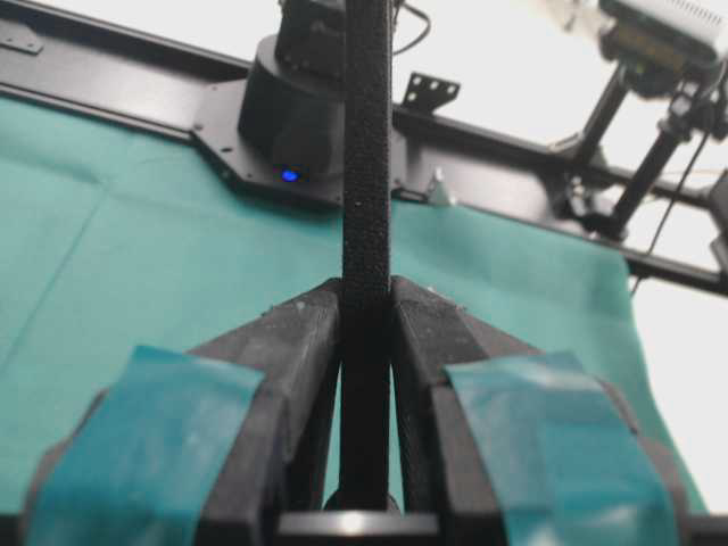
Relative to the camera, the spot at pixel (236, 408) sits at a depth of 7.7 cm.
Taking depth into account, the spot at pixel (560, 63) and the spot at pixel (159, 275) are 80.8 cm apart.
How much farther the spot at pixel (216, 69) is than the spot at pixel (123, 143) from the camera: 14.0 cm.
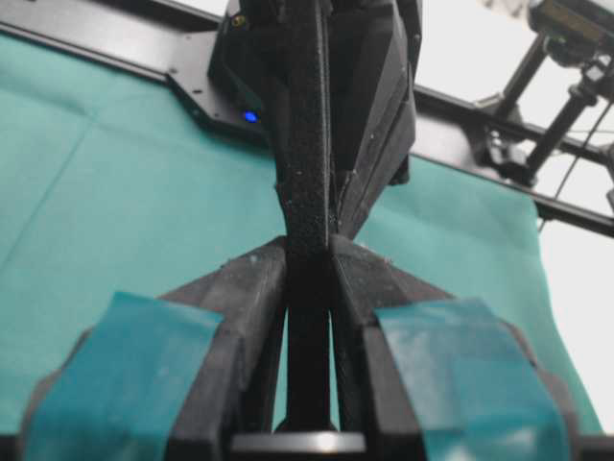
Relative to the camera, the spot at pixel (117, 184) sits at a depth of 51.0 cm.
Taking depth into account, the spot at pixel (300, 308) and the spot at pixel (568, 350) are 46.9 cm apart.
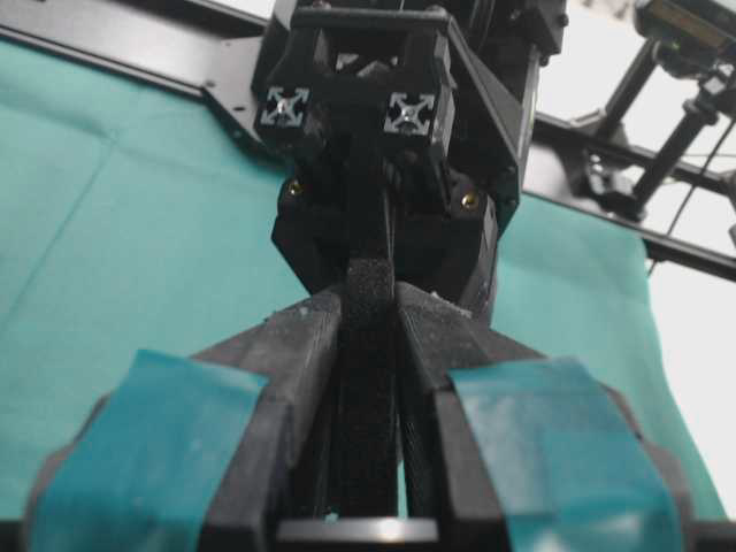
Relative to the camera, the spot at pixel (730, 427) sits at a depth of 55.1 cm.
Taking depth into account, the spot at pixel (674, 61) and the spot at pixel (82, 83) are 44.9 cm apart.
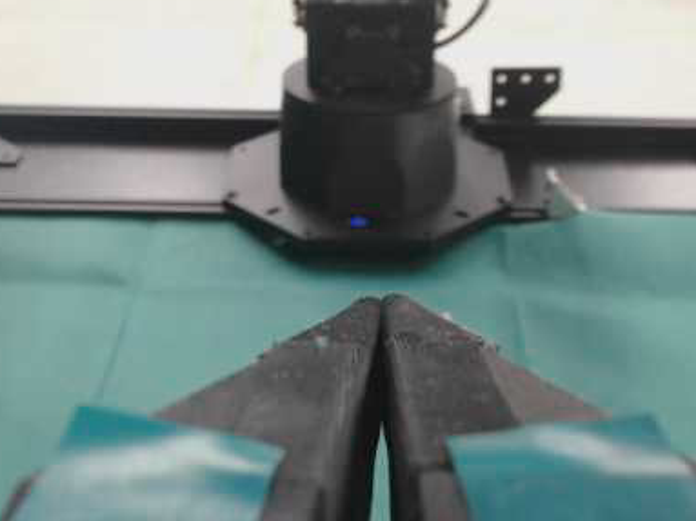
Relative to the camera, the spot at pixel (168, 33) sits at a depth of 350.5 cm.
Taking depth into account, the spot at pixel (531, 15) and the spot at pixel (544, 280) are 303.8 cm apart.
